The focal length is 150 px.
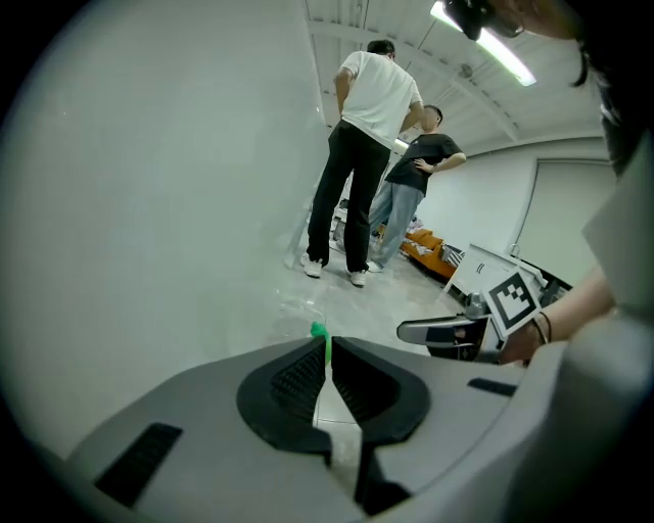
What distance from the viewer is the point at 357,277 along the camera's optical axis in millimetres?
1084

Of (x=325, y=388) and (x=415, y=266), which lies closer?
(x=325, y=388)

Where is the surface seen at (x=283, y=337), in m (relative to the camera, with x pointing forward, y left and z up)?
(0.491, 0.147, -0.261)

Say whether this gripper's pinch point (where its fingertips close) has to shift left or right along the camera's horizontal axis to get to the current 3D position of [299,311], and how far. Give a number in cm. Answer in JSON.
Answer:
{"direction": "left", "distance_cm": 12.2}

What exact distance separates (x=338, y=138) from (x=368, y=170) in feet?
0.790

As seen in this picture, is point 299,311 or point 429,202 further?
point 429,202

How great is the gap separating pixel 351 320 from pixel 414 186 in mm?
1218

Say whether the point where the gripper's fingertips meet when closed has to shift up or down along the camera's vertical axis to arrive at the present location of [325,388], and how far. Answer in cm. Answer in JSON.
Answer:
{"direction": "down", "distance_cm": 32.0}

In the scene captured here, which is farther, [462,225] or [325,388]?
[462,225]

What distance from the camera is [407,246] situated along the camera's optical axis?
2949mm

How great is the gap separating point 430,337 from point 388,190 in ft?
4.877

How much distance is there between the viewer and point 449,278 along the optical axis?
2.234 m

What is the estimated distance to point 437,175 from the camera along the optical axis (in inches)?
135.23

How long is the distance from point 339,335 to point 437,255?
229.9 cm

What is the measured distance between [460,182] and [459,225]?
3.685 feet

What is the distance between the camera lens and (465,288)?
1.583 meters

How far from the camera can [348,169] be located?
0.788 metres

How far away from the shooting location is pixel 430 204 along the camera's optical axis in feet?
11.640

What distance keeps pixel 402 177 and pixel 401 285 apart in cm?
102.5

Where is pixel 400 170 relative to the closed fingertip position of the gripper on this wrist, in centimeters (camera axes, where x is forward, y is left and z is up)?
(111.0, -66.6, 89.7)

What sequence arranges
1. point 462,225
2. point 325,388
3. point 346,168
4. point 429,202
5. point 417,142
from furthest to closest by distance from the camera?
point 429,202 → point 462,225 → point 417,142 → point 346,168 → point 325,388

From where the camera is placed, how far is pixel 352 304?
83.2 centimetres

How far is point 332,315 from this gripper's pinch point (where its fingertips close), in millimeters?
620

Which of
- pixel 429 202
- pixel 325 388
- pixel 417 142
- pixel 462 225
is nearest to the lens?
pixel 325 388

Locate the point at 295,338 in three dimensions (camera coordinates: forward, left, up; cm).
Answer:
(50.7, 10.8, -27.1)

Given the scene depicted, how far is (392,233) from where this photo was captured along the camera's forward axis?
1.345m

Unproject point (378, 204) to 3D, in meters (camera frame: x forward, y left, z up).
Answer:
(1.408, -0.505, 0.554)
